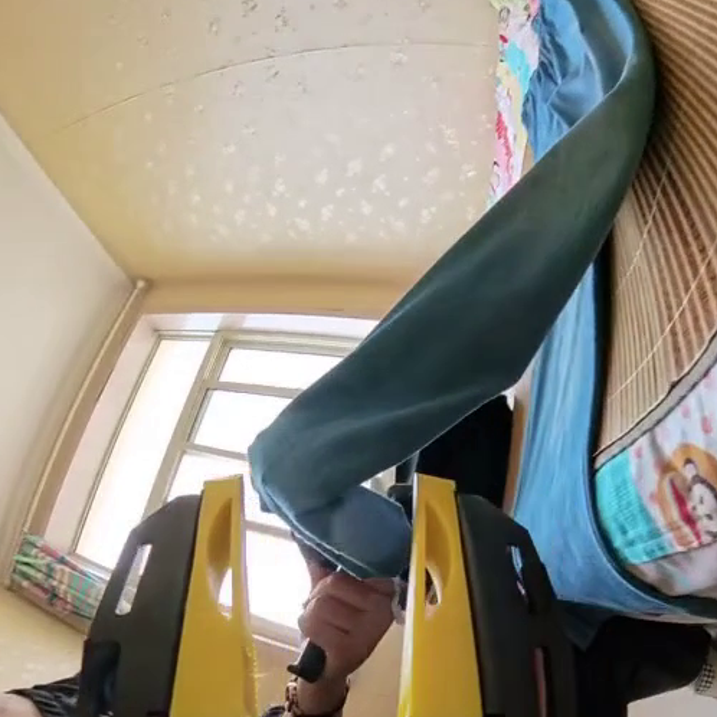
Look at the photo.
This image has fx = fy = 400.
What's the 3D distance the surface at <146, 284> to the surface at <30, 336>? Reply in plain English.
Answer:
In the real scene, the surface at <146, 284> and the surface at <30, 336> are separated by 3.4 ft, point to point.
Distance of the surface at <478, 631> from the lens? Reply in plain English.
Answer:
The surface at <478, 631> has a depth from the camera of 0.2 ft.
Depth check: which is nearer the camera, the surface at <146, 284> or the surface at <271, 388>? Reply in plain English.
Answer:
Checking the surface at <146, 284> against the surface at <271, 388>, the one with less depth is the surface at <271, 388>.
how far the surface at <271, 388> from the surface at <478, 631>
Reply in plain English.
Answer:
distance from the surface at <271, 388> to the surface at <478, 631> is roughly 8.7 ft
Where along the depth axis is the surface at <30, 336>, counting from the camera? Reply in plain English.
Answer:
The surface at <30, 336> appears at a camera distance of 7.4 ft.
Give me the depth of the surface at <78, 526>. Reply in plain English.
Answer:
From the viewpoint of this photo, the surface at <78, 526> is 7.4 ft away.
Depth of the surface at <113, 553> from the viewer? Reply in plain English.
Answer:
The range from the camera to the surface at <113, 553> is 6.8 ft.
Let me know the depth of the surface at <222, 301>. Reply in plain English.
Answer:
From the look of it, the surface at <222, 301> is 9.3 ft from the camera.
